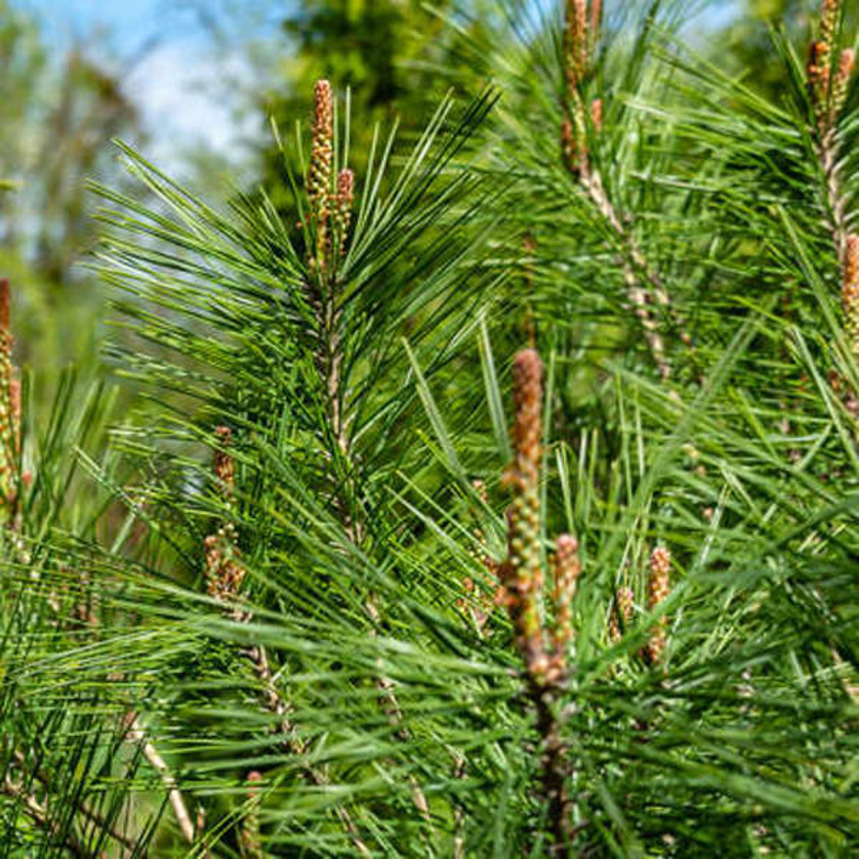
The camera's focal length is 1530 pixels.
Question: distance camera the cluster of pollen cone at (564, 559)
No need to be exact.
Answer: Estimated at 0.60 m.

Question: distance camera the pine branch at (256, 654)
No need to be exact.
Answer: Estimated at 0.86 m.

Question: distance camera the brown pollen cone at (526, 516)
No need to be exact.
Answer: Estimated at 0.58 m.

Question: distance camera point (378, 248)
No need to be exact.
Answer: Estimated at 0.86 m.

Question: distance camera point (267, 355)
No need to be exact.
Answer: Estimated at 0.87 m.

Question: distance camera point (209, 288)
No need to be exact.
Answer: Estimated at 0.86 m.

